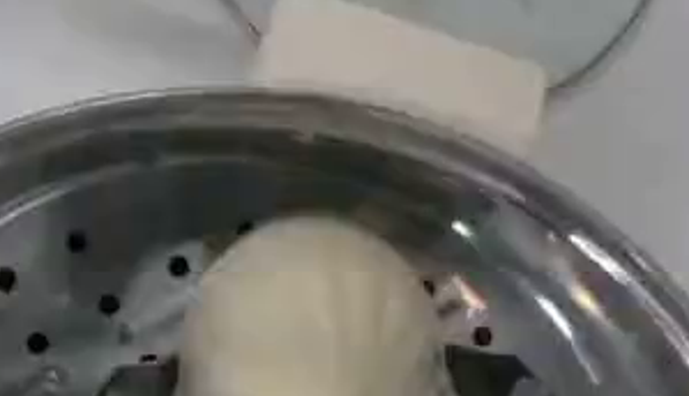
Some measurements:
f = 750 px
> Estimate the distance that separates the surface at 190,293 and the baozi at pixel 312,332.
Somewhere around 60 millimetres.
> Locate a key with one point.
There isn't a key in this view.
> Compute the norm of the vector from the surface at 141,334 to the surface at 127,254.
roughly 26 millimetres
